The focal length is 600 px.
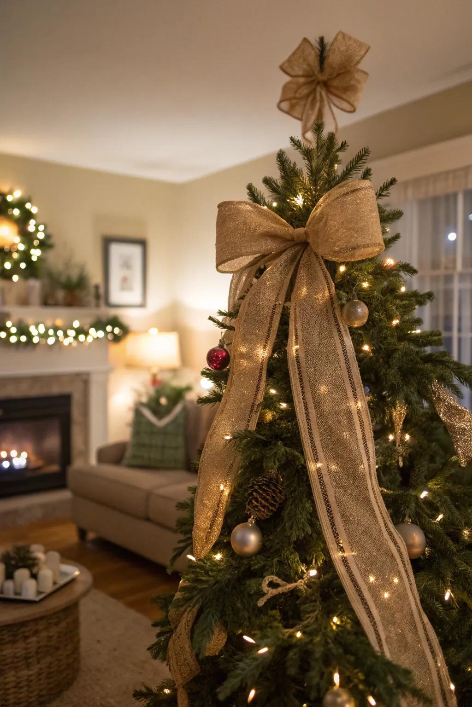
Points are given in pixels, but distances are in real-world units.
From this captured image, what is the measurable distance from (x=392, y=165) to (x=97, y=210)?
2.58 m

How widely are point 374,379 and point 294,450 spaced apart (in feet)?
0.96

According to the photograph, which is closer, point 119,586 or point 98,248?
point 119,586

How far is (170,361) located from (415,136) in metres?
2.54

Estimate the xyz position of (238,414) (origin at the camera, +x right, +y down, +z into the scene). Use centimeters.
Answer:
(1, 13, 125)

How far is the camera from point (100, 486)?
148 inches

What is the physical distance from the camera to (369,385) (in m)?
1.38

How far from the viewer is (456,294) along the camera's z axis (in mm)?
3559

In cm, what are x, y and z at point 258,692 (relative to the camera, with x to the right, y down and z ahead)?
(4, 59, 105)

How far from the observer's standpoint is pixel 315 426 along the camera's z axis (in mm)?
1175

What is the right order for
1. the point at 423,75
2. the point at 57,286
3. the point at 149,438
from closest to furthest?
the point at 423,75 → the point at 149,438 → the point at 57,286

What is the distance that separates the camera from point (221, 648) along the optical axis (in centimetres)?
122

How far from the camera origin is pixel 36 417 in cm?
464

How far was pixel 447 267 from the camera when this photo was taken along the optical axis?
11.7ft

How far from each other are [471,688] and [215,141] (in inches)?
152

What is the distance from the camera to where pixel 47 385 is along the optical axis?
185 inches

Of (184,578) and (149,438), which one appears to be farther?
(149,438)

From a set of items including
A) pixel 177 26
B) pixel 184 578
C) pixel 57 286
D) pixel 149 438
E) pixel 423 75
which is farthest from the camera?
pixel 57 286

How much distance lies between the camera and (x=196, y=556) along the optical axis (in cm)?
126

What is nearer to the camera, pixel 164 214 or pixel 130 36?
pixel 130 36

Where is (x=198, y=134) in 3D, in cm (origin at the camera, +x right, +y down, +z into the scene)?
(-26, -153, 421)

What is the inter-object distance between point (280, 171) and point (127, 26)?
5.60ft

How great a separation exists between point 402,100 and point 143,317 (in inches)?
113
